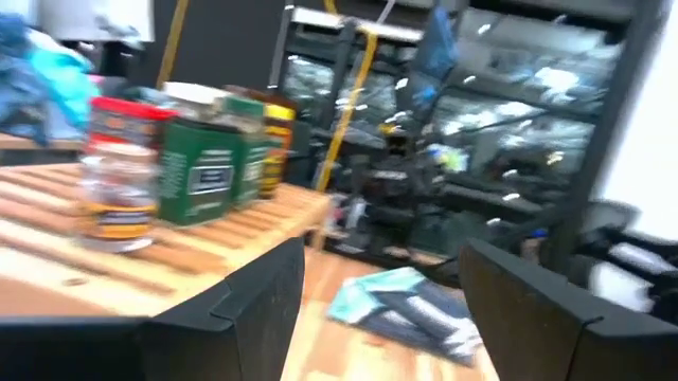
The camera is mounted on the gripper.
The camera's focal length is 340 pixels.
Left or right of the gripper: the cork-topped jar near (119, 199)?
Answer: left
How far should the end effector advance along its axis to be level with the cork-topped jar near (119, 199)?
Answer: 85 mm
